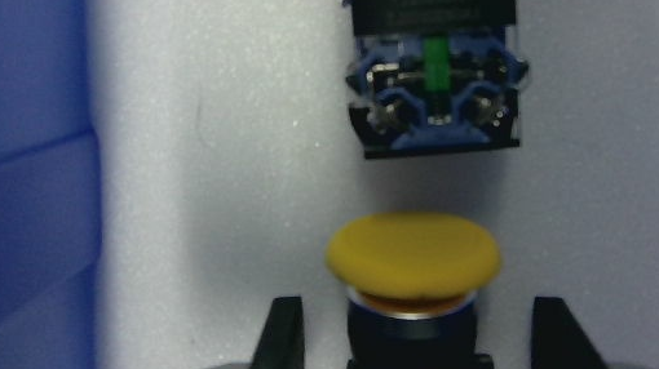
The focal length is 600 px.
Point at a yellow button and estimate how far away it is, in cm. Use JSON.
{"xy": [411, 258], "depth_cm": 12.7}
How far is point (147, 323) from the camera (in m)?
0.16
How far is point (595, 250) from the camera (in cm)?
15.6
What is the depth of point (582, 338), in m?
0.12
